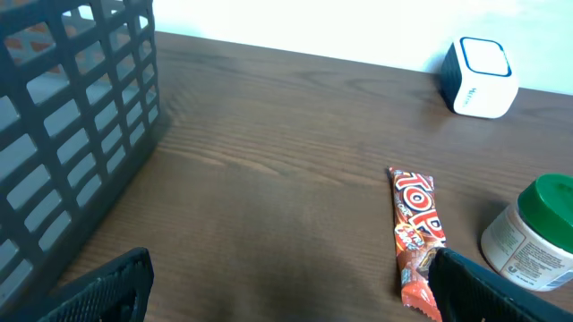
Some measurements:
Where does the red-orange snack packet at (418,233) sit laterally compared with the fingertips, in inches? right 4.8
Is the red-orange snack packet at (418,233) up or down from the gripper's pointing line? down
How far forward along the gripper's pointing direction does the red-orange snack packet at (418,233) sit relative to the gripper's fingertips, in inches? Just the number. 5.6
